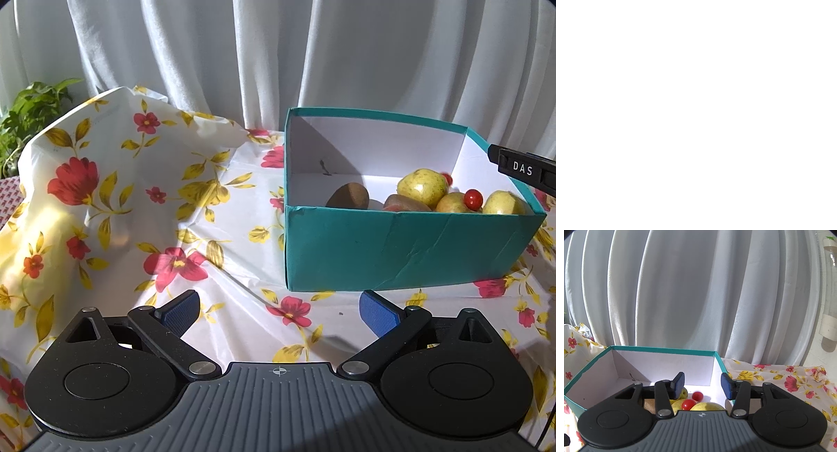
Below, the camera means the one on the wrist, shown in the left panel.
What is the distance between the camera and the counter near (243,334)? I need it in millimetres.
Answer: 221
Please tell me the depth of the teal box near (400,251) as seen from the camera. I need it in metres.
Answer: 0.197
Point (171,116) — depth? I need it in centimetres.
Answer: 36.7
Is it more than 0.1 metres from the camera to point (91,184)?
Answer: yes
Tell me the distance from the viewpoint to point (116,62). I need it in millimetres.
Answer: 376
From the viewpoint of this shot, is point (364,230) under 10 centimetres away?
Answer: no
